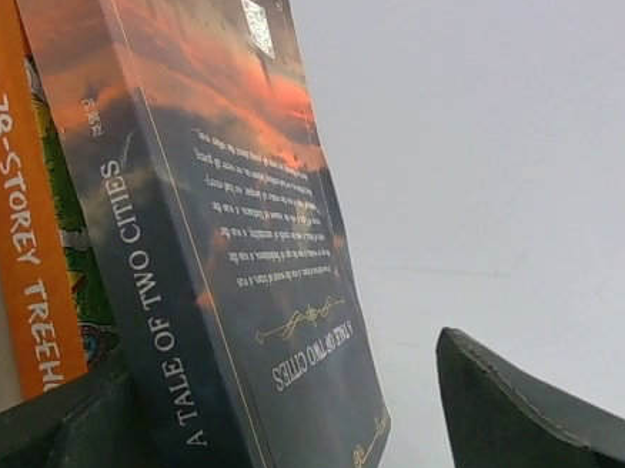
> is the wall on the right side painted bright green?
no, it's a pale grey-white
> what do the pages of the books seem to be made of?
paper, most likely
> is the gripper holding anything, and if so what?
can't tell for sure, but a dark book is by its left finger
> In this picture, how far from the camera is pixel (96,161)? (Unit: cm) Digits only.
10.9
